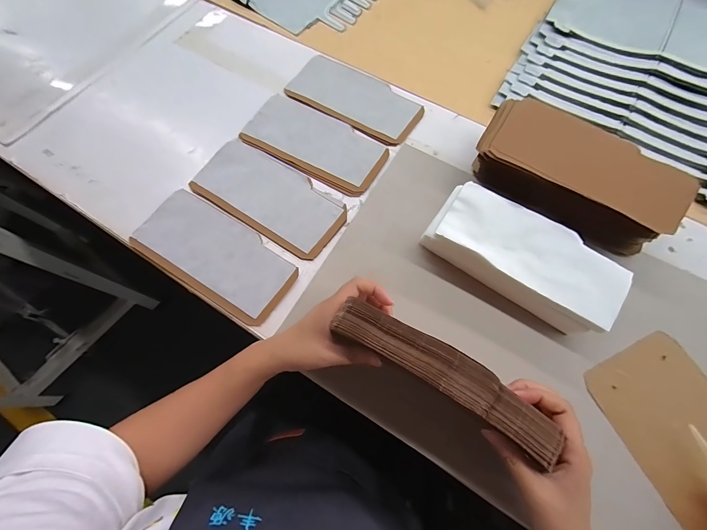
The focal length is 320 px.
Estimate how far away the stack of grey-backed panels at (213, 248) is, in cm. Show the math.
Edges: (151, 214), (280, 300)
Real size: about 21.0 cm
Apparent size = sqrt((280 - 151)^2 + (300 - 214)^2) = 155 px
Distance = focal length * real size / apparent size = 320 * 21.0 / 155 = 43.4 cm
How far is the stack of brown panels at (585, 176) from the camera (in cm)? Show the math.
Edges: (487, 125), (677, 229)
Real size: about 28.2 cm
Apparent size = sqrt((677 - 487)^2 + (229 - 125)^2) = 217 px
Distance = focal length * real size / apparent size = 320 * 28.2 / 217 = 41.6 cm
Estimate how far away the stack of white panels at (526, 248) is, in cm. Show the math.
Edges: (443, 205), (619, 313)
Real size: about 25.8 cm
Apparent size = sqrt((619 - 443)^2 + (313 - 205)^2) = 206 px
Distance = focal length * real size / apparent size = 320 * 25.8 / 206 = 40.1 cm
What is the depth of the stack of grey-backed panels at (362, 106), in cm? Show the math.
Edges: (298, 72), (413, 129)
Real size: about 21.2 cm
Apparent size = sqrt((413 - 298)^2 + (129 - 72)^2) = 128 px
Distance = focal length * real size / apparent size = 320 * 21.2 / 128 = 53.0 cm
